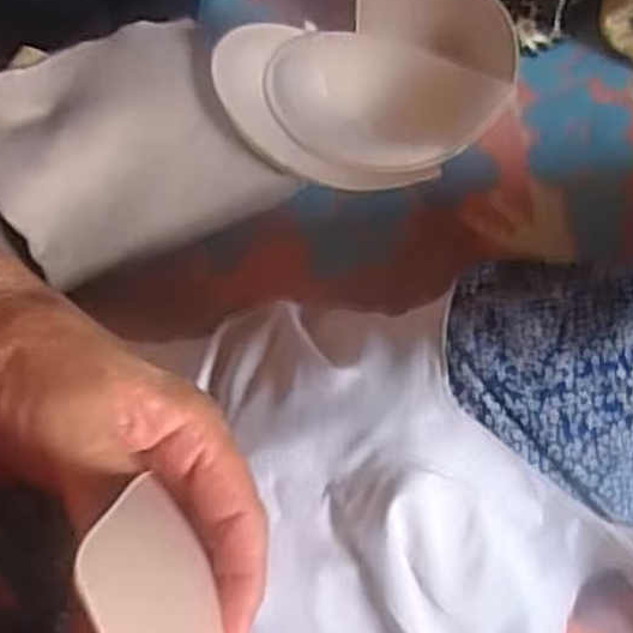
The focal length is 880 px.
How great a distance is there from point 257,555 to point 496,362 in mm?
143

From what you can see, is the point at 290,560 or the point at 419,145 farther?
the point at 419,145

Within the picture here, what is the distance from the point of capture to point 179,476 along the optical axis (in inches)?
12.78

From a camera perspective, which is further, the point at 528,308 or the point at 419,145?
the point at 419,145

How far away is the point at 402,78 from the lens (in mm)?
595

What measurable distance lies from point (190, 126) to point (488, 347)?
25.4cm

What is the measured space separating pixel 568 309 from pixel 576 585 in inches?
5.73

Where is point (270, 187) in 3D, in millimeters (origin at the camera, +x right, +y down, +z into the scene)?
(-28, -85, 583)

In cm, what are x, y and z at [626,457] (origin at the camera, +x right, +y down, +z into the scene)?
(14.3, 6.5, 39.0)

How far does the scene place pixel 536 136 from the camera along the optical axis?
0.605 meters

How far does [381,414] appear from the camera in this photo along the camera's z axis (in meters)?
0.386

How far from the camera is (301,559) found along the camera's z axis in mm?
380

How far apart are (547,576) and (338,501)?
116mm

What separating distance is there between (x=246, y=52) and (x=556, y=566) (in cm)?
37.4

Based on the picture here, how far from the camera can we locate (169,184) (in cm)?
54.5

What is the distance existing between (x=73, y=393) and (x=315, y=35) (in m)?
0.388

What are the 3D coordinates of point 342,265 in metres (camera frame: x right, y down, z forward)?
(0.018, -0.034, 0.582)

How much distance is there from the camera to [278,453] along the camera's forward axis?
1.276 ft

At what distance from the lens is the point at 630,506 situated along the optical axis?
1.322ft

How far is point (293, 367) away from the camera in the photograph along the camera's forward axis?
40.4 cm
